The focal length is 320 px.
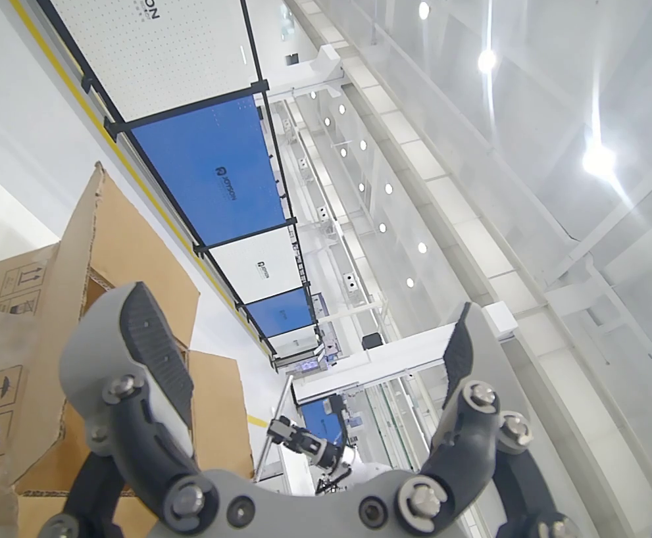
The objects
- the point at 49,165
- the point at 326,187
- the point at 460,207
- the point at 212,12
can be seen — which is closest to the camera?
the point at 49,165

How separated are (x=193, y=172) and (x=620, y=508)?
5966mm

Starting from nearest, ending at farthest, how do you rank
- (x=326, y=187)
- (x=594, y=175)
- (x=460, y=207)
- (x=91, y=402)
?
(x=91, y=402), (x=594, y=175), (x=460, y=207), (x=326, y=187)

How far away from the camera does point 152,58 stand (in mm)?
1928

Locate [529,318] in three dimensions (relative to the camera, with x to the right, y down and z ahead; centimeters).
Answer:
(296.2, 72.4, 463.4)

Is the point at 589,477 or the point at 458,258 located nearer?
the point at 589,477

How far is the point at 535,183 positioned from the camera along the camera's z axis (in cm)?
428.7

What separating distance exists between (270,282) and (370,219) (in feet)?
13.099

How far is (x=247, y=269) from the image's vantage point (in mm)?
3684

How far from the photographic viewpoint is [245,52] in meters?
2.115

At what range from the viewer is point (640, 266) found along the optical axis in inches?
131.79

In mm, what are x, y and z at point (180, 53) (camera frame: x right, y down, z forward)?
(-918, -1364, 1956)

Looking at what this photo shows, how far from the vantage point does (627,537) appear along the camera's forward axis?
3.350 m

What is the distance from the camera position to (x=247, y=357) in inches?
158.26

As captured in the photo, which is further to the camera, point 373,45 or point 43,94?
point 373,45

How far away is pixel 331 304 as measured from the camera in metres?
6.388

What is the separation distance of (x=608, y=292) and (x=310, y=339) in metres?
4.158

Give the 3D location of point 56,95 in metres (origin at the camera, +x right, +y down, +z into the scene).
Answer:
(-1.499, -0.979, 1.636)

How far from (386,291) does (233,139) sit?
5001 millimetres

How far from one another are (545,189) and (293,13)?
687.0cm

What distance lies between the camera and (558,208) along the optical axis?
13.403ft

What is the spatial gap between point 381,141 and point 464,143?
1.861 m

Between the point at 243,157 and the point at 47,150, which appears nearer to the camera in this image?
the point at 47,150
